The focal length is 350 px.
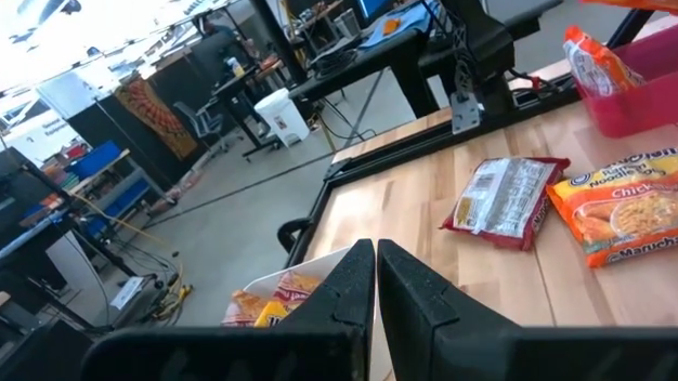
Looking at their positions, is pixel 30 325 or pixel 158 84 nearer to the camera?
pixel 30 325

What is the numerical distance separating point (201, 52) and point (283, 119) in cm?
145.3

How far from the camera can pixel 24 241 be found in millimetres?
2552

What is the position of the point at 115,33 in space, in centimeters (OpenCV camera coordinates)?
(-319.9, -225.2, 501.3)

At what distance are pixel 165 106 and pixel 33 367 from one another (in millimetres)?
4614

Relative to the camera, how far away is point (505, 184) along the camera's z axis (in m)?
0.436

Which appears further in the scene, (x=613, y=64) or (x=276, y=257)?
(x=276, y=257)

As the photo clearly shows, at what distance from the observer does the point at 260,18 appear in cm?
109.2

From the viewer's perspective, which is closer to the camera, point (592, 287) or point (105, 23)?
point (592, 287)

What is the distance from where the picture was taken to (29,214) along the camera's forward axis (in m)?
2.731

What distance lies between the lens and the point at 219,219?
3.732 metres

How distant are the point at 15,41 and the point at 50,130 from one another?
3.890ft

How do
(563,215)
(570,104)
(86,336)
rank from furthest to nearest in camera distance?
1. (86,336)
2. (570,104)
3. (563,215)

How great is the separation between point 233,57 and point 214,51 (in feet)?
1.031

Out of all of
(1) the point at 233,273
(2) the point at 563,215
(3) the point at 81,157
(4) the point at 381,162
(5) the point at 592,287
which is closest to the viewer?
(5) the point at 592,287

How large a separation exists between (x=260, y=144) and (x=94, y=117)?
240.0 cm

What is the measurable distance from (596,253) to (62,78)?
21.203ft

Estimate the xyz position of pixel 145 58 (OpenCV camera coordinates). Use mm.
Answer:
(-2969, -2018, 5384)

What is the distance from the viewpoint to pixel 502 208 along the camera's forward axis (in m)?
0.421

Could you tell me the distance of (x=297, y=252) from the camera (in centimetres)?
61.4

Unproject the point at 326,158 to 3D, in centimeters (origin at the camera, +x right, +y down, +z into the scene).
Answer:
(-12.5, -31.7, 350.4)

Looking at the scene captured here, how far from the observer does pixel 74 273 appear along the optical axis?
3.321 m

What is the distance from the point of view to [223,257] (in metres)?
2.960
